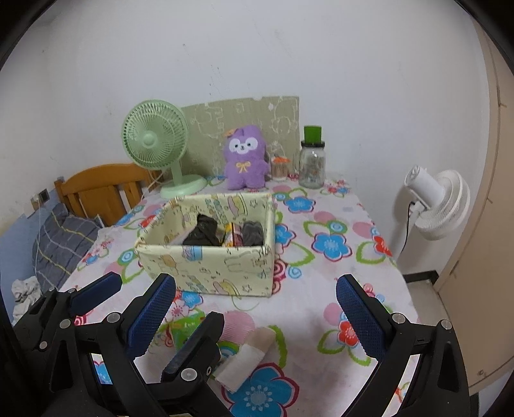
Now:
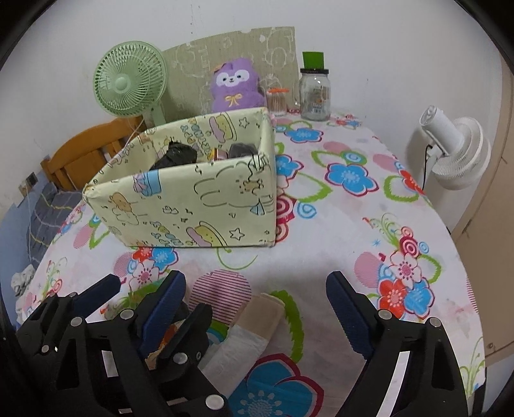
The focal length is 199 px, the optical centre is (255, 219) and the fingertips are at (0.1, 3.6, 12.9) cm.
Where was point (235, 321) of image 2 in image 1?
[244, 342]
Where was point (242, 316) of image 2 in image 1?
[248, 338]
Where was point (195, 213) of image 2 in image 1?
[222, 274]
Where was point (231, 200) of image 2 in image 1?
[246, 269]
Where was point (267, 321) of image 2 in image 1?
[264, 342]
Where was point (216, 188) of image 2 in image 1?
[238, 262]
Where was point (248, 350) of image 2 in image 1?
[252, 359]
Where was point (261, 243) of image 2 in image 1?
[262, 294]
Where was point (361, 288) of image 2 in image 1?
[327, 326]
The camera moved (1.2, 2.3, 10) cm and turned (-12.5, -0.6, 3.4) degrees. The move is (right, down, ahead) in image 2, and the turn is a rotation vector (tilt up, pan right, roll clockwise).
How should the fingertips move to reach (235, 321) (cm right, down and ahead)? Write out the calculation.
In image 1: (244, 342)
Lens distortion: too large to triangulate
Depth by eye ~ 14.2 cm
Right of the camera ~ -1.6 cm
Down from the camera ~ 8.1 cm
Offset = (right, down, depth) - fingertips = (-1.6, 8.1, 14.2) - (0.1, 3.6, 12.9) = (-1.7, 4.5, 1.3) cm
Between the fingers? no
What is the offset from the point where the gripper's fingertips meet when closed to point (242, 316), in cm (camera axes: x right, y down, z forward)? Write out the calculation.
In image 1: (248, 338)
Lens distortion: too large to triangulate
Depth by eye ~ 13.5 cm
Right of the camera ~ -1.0 cm
Down from the camera ~ 7.2 cm
Offset = (right, down, depth) - fingertips = (-1.0, 7.2, 13.5) - (0.1, 3.6, 12.9) = (-1.1, 3.6, 0.6) cm
Between the fingers? no
